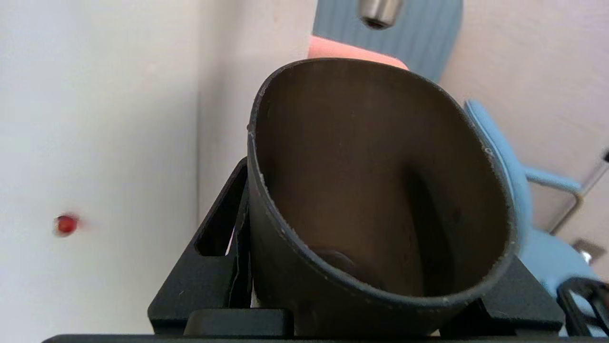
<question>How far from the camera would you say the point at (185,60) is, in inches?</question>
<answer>4.6 inches</answer>
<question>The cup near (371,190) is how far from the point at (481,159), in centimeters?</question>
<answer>5.1 centimeters</answer>
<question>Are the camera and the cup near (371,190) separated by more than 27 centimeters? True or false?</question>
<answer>false</answer>
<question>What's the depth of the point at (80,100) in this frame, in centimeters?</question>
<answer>10.5 centimeters</answer>
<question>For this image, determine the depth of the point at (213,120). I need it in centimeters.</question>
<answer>13.8 centimeters</answer>
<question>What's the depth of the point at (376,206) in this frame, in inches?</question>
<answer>5.2 inches</answer>
